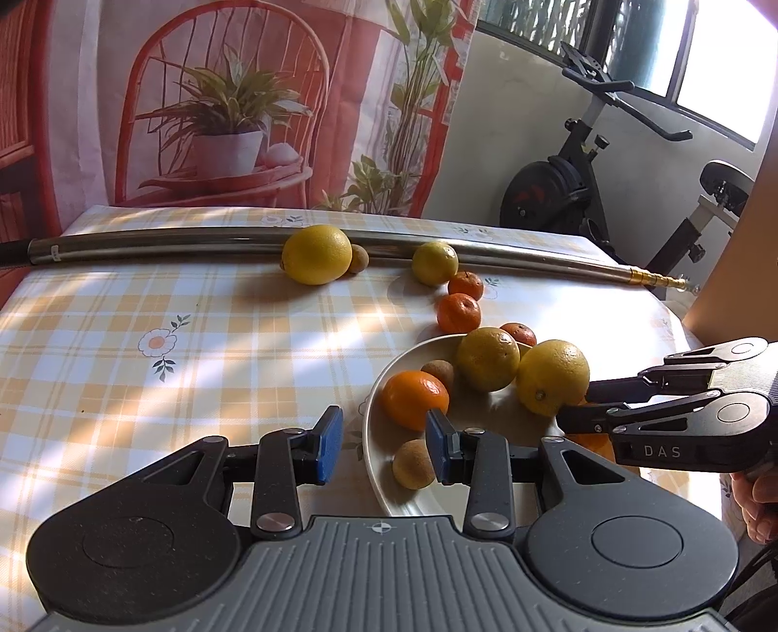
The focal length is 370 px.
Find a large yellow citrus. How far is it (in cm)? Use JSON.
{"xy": [317, 255], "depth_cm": 29.9}
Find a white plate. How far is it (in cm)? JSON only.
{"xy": [498, 411], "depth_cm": 24.0}
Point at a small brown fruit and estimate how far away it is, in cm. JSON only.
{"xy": [412, 466], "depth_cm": 17.7}
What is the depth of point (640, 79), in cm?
103.6
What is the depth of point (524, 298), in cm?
39.0
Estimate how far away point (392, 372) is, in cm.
22.7
